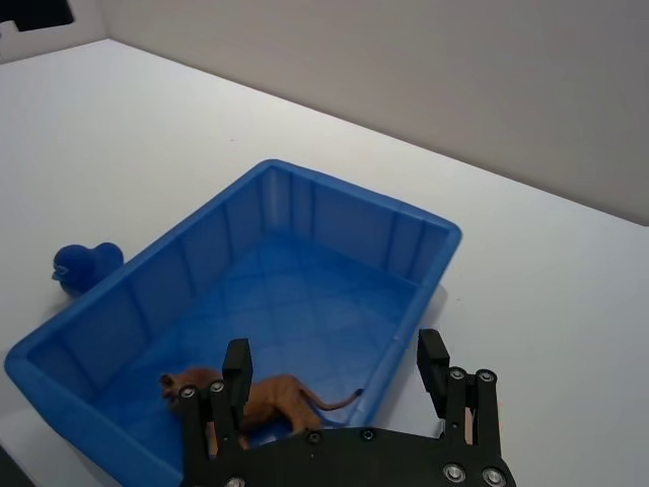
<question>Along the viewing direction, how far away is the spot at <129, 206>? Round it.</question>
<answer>Approximately 0.42 meters.</answer>
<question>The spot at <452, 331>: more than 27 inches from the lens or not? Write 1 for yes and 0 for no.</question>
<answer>0</answer>
